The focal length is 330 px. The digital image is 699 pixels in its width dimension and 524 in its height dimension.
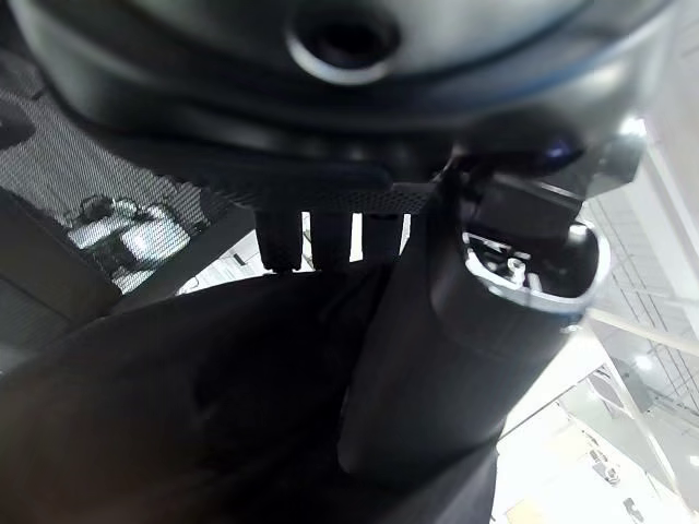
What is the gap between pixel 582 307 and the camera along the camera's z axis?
2.44 inches

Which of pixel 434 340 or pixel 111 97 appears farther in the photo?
pixel 434 340

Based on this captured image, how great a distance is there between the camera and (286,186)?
71mm

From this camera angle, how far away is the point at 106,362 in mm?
88

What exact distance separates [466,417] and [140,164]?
8.5cm

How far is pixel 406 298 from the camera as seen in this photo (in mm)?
72

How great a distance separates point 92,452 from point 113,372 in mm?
19

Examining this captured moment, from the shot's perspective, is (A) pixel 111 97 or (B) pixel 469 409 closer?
(A) pixel 111 97

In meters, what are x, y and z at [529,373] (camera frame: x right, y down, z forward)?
(0.034, 0.020, 0.068)

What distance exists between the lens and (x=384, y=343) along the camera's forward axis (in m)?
0.08

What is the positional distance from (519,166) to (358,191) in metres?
0.04

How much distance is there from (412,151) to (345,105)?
0.061 ft

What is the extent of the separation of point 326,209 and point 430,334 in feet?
0.15

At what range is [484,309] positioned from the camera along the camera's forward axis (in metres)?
0.06

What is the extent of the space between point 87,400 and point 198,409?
2.9cm

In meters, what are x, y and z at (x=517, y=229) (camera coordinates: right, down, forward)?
(0.033, -0.010, 0.071)

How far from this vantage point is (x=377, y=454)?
0.263 feet

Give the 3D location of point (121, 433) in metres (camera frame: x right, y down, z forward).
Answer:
(-0.058, 0.038, 0.078)

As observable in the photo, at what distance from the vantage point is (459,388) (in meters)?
0.07

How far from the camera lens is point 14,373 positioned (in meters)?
0.09
